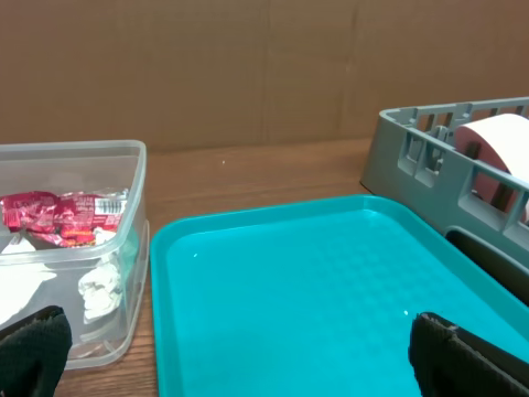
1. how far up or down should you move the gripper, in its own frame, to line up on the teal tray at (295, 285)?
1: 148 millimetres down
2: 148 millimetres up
1
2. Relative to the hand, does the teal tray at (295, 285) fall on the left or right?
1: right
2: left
1
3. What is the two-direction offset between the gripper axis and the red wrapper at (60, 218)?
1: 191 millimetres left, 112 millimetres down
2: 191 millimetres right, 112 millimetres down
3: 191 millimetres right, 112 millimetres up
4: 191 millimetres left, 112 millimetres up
1
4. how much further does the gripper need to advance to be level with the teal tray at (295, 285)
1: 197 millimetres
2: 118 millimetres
1
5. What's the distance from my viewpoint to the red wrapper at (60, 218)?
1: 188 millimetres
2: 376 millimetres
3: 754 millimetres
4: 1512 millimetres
2
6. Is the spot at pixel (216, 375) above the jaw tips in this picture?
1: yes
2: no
2
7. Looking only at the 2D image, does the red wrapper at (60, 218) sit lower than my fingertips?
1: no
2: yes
1
